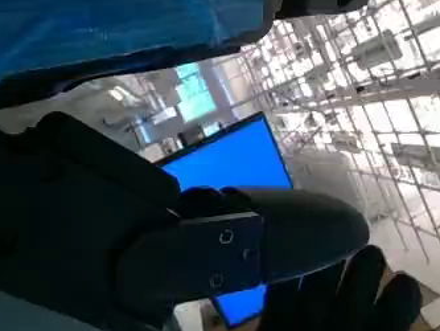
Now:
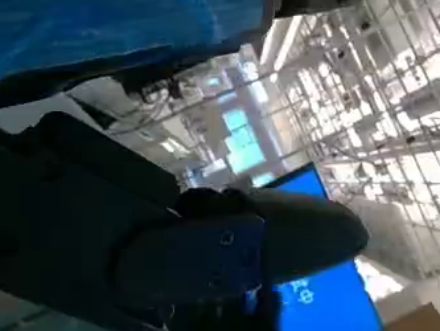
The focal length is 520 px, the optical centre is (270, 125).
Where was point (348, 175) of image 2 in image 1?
[298, 124]
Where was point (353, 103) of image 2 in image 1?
[304, 53]
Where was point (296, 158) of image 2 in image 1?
[247, 107]
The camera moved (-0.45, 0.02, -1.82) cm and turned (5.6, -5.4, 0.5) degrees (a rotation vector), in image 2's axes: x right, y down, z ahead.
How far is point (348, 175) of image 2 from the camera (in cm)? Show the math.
Same point in image 1: (298, 124)
Lens distortion: small
Without the rotation = (298, 124) rotated by (-5.6, 5.4, -0.5) degrees = (348, 175)
Shift in x = 348 − 348 = 0 px, too small to triangulate
Depth ≈ 641.5 cm
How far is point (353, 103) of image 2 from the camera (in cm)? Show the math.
Same point in image 1: (304, 53)
Lens distortion: small
Without the rotation = (304, 53) rotated by (-5.6, 5.4, -0.5) degrees = (353, 103)
Shift in x = 353 − 353 = 0 px, too small to triangulate
Depth ≈ 628.5 cm
